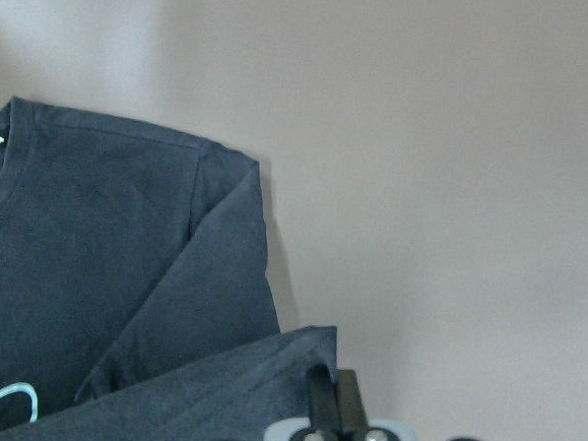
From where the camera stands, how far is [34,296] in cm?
33.1

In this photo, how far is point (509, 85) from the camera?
385 mm

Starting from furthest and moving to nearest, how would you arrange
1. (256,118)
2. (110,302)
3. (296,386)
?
(256,118), (110,302), (296,386)

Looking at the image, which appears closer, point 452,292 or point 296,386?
point 296,386

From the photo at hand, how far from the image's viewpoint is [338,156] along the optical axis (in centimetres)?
38.0

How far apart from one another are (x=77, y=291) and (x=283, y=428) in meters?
0.249

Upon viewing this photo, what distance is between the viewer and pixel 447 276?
1.156 ft

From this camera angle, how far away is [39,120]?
1.241 ft

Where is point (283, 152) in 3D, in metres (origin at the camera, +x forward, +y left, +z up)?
(0.383, 0.008, 0.055)

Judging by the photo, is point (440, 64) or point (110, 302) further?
point (440, 64)

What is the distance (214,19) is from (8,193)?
0.220 m

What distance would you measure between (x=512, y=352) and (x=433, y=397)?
68 millimetres

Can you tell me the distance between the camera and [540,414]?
326mm

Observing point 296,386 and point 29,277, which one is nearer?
point 296,386

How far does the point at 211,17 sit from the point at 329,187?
0.611ft

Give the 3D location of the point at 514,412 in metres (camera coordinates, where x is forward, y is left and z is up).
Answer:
(0.327, -0.155, -0.135)

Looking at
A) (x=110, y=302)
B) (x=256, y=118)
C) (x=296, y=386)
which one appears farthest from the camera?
(x=256, y=118)

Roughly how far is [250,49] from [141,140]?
12.3 centimetres

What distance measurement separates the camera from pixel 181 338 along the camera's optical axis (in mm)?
310

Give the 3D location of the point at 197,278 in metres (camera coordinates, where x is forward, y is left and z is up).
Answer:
(0.324, 0.066, -0.040)

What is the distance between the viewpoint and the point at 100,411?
0.612 ft

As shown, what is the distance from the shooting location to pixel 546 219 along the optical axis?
359 millimetres

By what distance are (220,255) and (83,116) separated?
0.564ft
